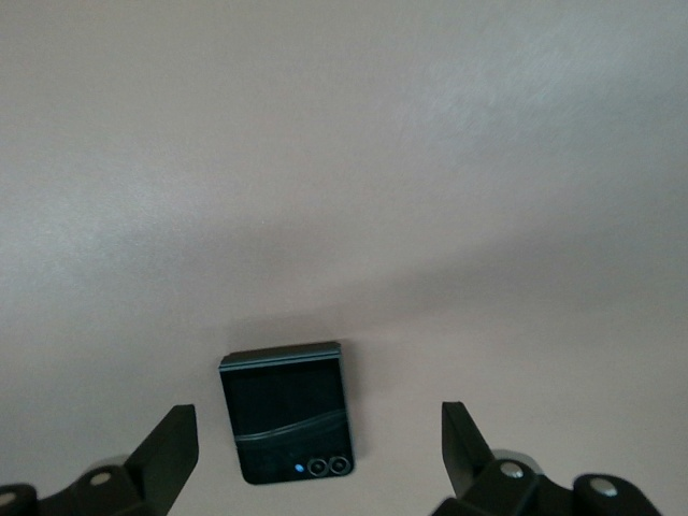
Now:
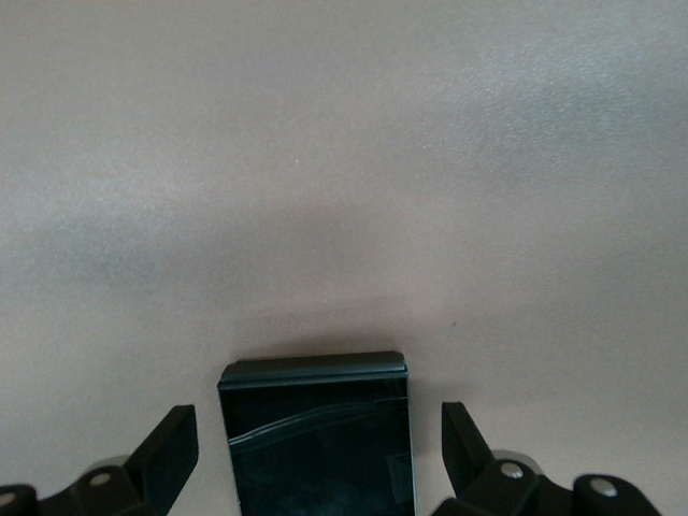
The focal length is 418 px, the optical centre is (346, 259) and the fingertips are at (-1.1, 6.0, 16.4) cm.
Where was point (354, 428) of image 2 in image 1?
[308, 393]
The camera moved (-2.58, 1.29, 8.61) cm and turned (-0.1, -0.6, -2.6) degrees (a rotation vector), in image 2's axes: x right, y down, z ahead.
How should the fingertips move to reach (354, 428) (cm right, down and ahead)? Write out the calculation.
Same point in image 1: (308, 393)
Lens distortion: small
Corrected for the turn = (308, 393) rotated by (0.1, 0.6, 2.6) degrees = (306, 390)
Shift in x = 306 - 354 = -48 px
Pixels from centre = 306 - 346 = -40 px
Depth = (focal length * move right - pixels from centre * move ahead) / shift = (418 * (-2.58) - (-40) * 8.61) / (-48) = (-1078.44 - (-344.4)) / (-48) = -734.04 / (-48) = 15.3 cm
Right of the camera = (x - centre x) * depth / focal length = (354 - 346) * 15.3 / 418 = 0.3 cm
Down from the camera = (y - centre y) * depth / focal length = (428 - 259) * 15.3 / 418 = 6.2 cm
From the fingertips = (right, down, depth) - fingertips = (0.3, 6.2, 15.3) - (-1.1, 6.0, 16.4) = (1.4, 0.2, -1.1) cm
Between the fingers? yes
